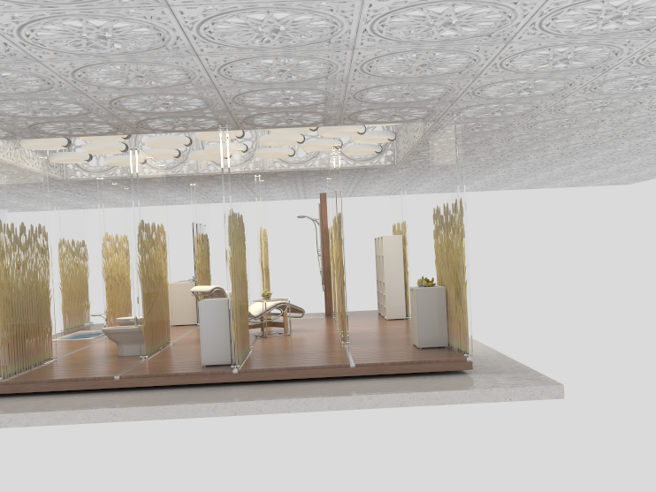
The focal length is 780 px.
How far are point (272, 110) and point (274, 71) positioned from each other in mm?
1801

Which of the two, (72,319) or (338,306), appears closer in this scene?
(338,306)

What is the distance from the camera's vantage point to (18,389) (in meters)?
8.22

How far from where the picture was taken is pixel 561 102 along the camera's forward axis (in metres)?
9.01

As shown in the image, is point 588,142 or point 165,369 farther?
point 588,142

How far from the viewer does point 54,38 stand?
561 cm

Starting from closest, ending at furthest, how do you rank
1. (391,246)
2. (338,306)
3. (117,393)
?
1. (117,393)
2. (338,306)
3. (391,246)

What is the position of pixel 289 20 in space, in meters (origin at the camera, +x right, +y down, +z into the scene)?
(-0.26, -1.55, 5.44)

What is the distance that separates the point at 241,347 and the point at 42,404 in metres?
2.14

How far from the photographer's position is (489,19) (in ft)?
18.5

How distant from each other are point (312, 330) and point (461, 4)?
25.4 ft

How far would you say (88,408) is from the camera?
7361 mm

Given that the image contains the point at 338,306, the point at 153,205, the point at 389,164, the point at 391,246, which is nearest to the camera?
the point at 153,205

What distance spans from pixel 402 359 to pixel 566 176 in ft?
37.6

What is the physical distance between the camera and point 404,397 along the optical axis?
7.37 meters

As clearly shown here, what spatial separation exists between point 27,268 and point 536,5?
6.53 meters

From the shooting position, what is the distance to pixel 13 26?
209 inches

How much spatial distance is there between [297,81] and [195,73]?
0.99 metres

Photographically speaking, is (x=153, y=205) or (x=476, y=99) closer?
(x=476, y=99)

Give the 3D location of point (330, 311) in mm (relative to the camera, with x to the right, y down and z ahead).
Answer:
(44, 1278, 15259)

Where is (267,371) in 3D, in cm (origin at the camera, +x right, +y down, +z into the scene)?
(-64, 134, 831)

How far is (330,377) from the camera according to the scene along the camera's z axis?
8.54 meters

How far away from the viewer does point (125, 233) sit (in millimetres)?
14061
